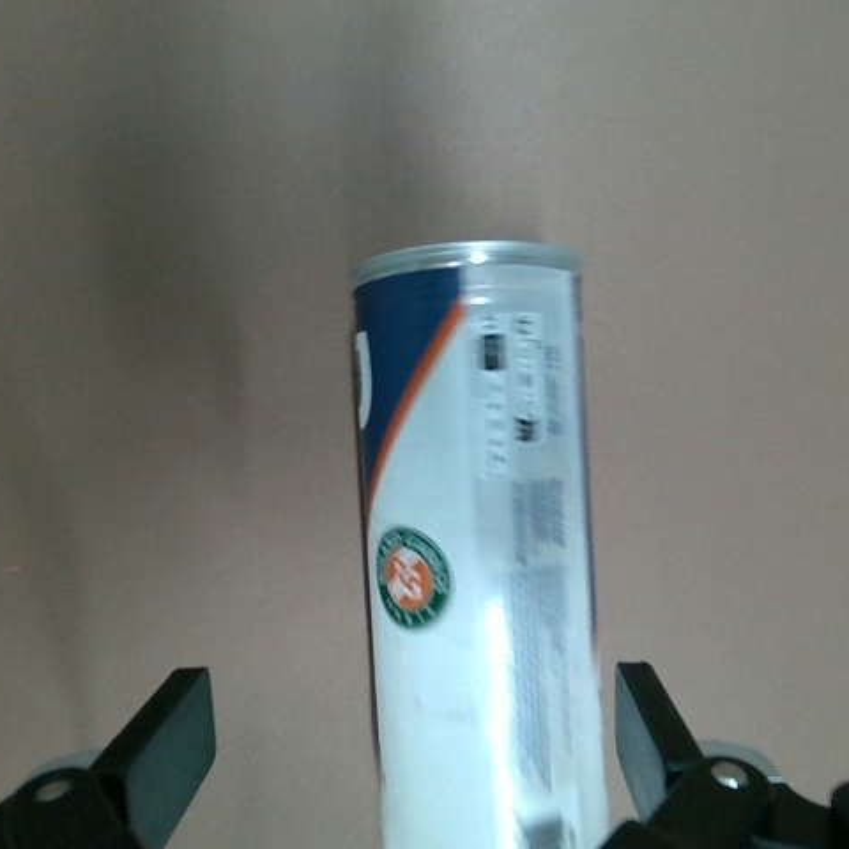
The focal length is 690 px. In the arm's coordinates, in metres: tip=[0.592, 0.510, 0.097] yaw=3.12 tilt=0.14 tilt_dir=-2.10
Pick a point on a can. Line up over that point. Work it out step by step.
Can: at (476, 565)
Going straight down, the gripper lands at: (414, 650)
Gap right in the picture ≈ 0.016 m
Gap up in the picture ≈ 0.023 m
Picture right, in the arm's axes = (cos(yaw), sin(yaw)) = (cos(3.12), sin(3.12)) = (-1.000, 0.022)
Picture up, in the arm's axes = (-sin(yaw), cos(yaw)) = (-0.022, -1.000)
Move = gap right × picture right + gap up × picture up = 0.016 × (-1.000, 0.022) + 0.023 × (-0.022, -1.000) = (-0.017, -0.023) m
New position = tip + move = (0.592, 0.510) + (-0.017, -0.023) = (0.575, 0.487) m
Distance to move = √((-0.017)² + (-0.023)²) = 0.029 m
Lined up before moving (within 0.02 m)? 0.029 ≥ 0.02, so no
